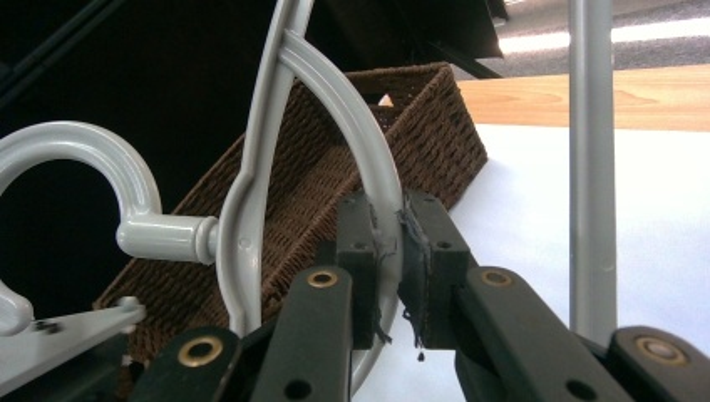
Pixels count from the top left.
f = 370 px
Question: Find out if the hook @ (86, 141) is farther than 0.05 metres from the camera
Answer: Yes

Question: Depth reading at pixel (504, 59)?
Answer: I'd say 1.526 metres.

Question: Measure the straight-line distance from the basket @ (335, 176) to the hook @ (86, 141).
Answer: About 0.412 metres.

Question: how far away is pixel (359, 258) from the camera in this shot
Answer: Somewhere near 0.077 metres.

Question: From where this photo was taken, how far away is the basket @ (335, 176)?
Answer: Somewhere near 0.506 metres.

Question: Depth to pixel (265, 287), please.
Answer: It's about 0.250 metres away.

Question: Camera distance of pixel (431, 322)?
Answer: Roughly 0.078 metres from the viewpoint.

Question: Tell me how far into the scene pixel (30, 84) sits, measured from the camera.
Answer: That's 0.761 metres.

